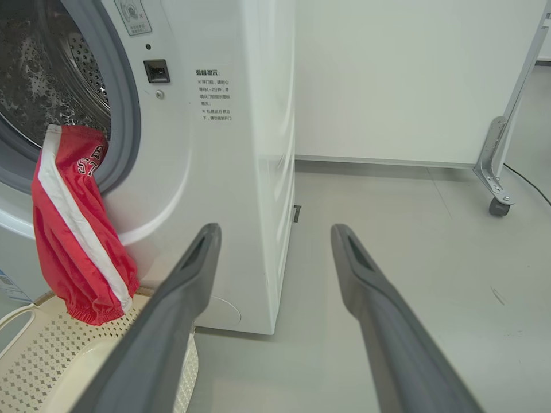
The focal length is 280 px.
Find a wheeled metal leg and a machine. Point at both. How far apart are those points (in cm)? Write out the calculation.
Wheeled metal leg: at (500, 204), depth ~ 76.0 cm
Machine: at (163, 72), depth ~ 26.8 cm
Difference in the image plane ~ 76.0 cm
Depth difference = 76.0 - 26.8 = 49.2 cm
Distance = sqrt(difference in the image plane**2 + depth difference**2) = sqrt(76.0**2 + 49.2**2) = 90.5 cm
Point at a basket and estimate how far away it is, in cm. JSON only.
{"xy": [36, 379], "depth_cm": 44.5}
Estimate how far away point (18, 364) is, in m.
0.419
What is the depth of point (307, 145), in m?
0.931
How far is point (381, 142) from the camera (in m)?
0.878
